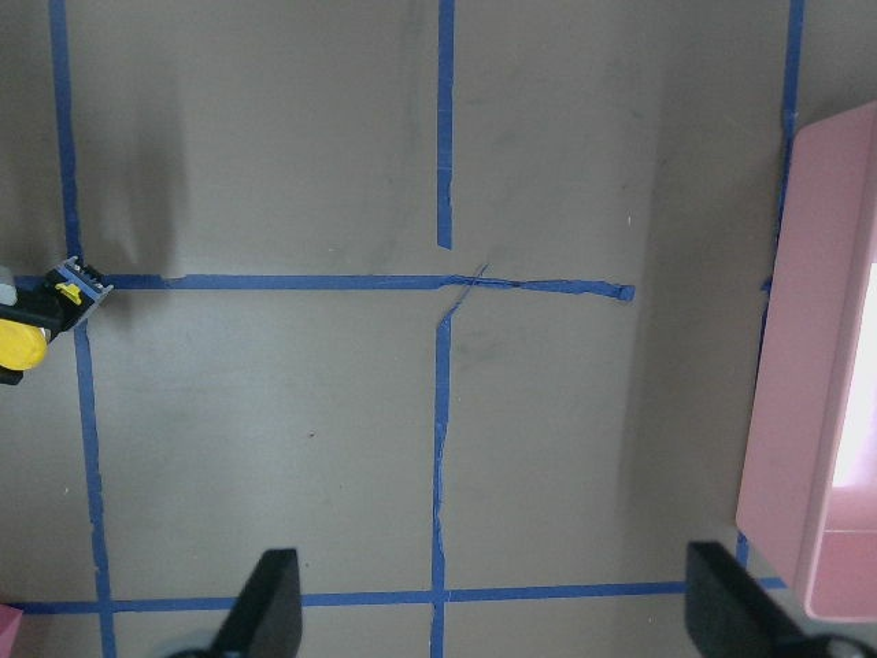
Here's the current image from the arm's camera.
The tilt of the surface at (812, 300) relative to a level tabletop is 86°.
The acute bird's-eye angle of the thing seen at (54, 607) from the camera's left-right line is 0°.
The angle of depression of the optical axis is 79°.
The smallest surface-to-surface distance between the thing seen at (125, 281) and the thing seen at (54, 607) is 22.9 cm.
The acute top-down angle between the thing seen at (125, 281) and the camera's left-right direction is 2°.
